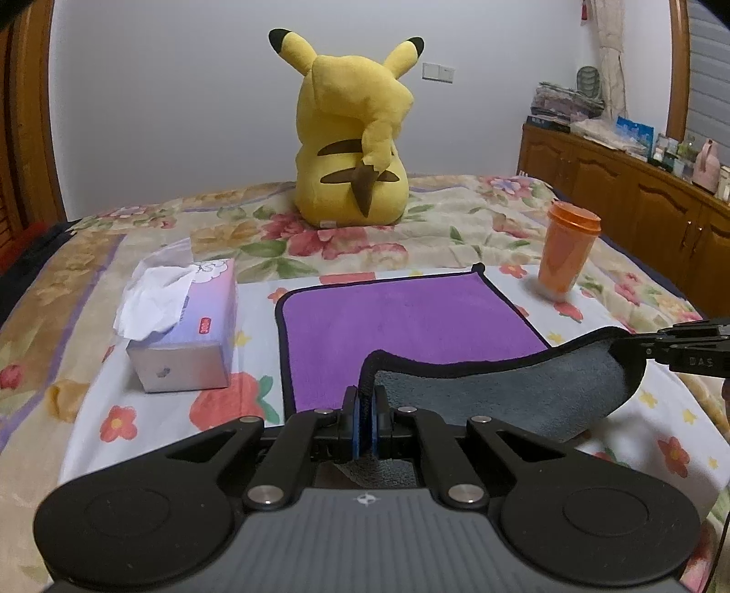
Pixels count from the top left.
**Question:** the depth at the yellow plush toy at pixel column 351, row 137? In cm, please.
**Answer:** Depth: 57.7 cm.

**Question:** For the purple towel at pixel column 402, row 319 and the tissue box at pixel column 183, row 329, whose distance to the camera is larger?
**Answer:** The purple towel is further away.

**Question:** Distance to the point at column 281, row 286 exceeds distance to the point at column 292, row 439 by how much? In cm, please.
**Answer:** By about 35.4 cm.

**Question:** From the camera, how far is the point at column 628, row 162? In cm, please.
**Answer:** The depth is 103.2 cm.

